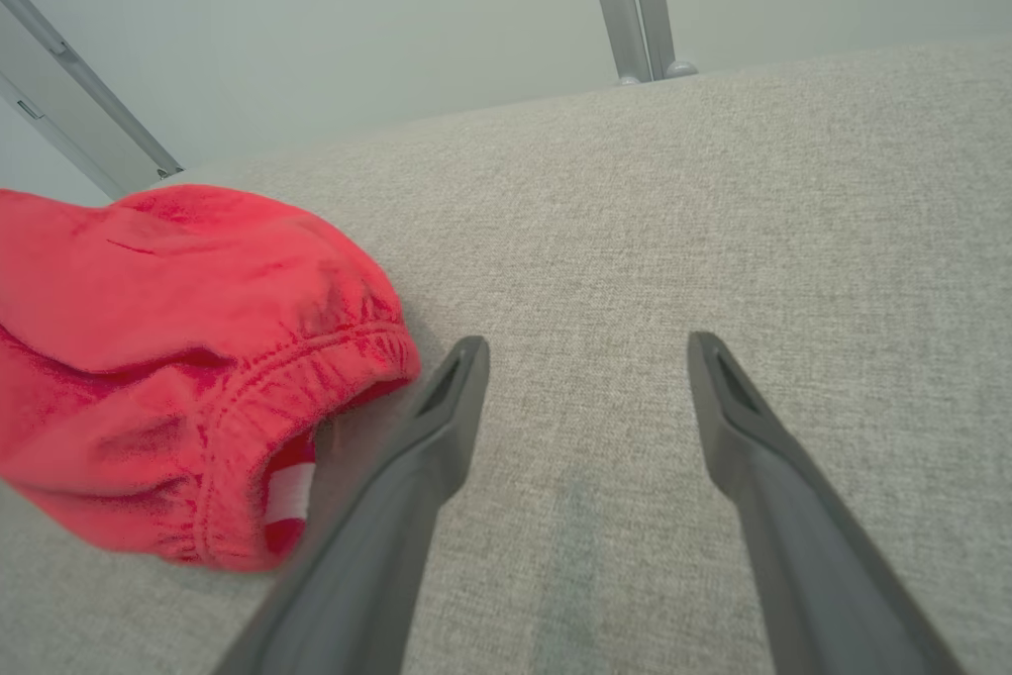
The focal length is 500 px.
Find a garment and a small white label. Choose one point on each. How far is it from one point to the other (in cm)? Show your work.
Garment: pixel (156, 351), depth ≈ 13.6 cm
Small white label: pixel (290, 494), depth ≈ 14.6 cm
Offset across the image ≈ 5.4 cm
Depth offset = 14.6 - 13.6 = 1.0 cm
Distance = √(offset across the image² + depth offset²) = √(5.4² + 1.0²) = 5.5 cm
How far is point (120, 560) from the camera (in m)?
0.169
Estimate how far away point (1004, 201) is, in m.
0.156
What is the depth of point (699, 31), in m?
0.571
